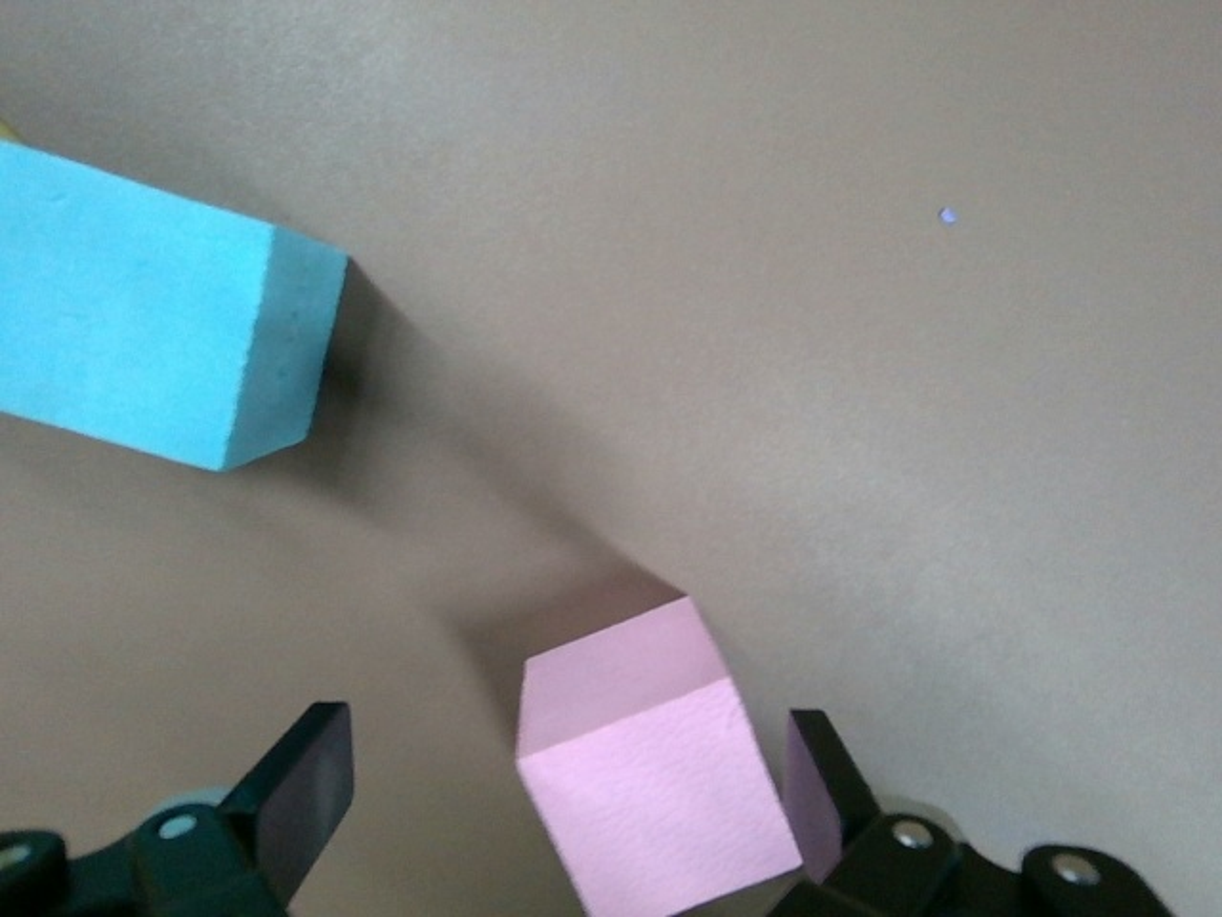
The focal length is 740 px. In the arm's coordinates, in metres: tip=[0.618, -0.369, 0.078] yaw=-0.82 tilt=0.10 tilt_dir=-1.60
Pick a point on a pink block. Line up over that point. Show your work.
Pink block: at (648, 767)
Where the gripper would land: (568, 615)
Error right in the image ~ 0.019 m
Error up in the image ~ -0.019 m
Image right, in the arm's axes = (cos(yaw), sin(yaw)) = (cos(-0.82), sin(-0.82)) = (0.682, -0.731)
Image up, in the arm's axes = (-sin(yaw), cos(yaw)) = (0.731, 0.682)
Move = error right * image right + error up * image up = 0.019 * (0.682, -0.731) + (-0.019) * (0.731, 0.682) = (-0.001, -0.027) m
Target = tip + move = (0.618, -0.369) + (-0.001, -0.027) = (0.617, -0.396) m
Distance to move = sqrt((-0.001)**2 + (-0.027)**2) = 0.027 m
Lined up already (within 0.02 m)? 0.027 >= 0.02, so no
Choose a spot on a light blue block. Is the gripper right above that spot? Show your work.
Light blue block: at (155, 327)
Where the gripper would land: (568, 615)
Error right in the image ~ -0.092 m
Error up in the image ~ 0.094 m
Image right, in the arm's axes = (cos(yaw), sin(yaw)) = (cos(-0.82), sin(-0.82)) = (0.682, -0.731)
Image up, in the arm's axes = (-sin(yaw), cos(yaw)) = (0.731, 0.682)
Move = error right * image right + error up * image up = -0.092 * (0.682, -0.731) + 0.094 * (0.731, 0.682) = (0.006, 0.131) m
Target = tip + move = (0.618, -0.369) + (0.006, 0.131) = (0.624, -0.238) m
Distance to move = sqrt(0.006**2 + 0.131**2) = 0.131 m
Lined up (within 0.02 m)? 0.131 >= 0.02, so no
